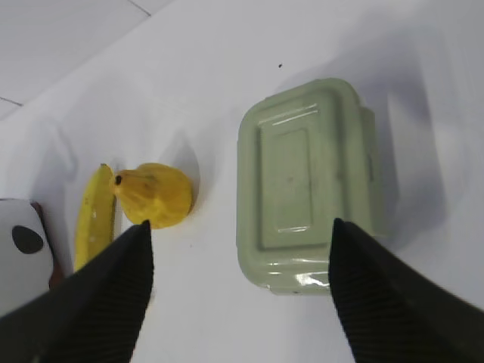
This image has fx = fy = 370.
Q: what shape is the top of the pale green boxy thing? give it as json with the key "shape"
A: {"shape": "rectangle with rounded corners"}
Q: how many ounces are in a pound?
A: there are 16 ounces in a pound.
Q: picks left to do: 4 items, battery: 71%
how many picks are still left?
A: there are 4 items left to pick.
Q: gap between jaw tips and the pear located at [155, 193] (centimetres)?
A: 24.7
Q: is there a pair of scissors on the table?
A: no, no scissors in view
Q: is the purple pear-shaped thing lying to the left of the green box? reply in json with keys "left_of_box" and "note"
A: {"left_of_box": true, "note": "the pear-shaped thing is yellow, not purple"}
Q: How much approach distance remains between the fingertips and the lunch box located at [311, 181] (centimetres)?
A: 12.3
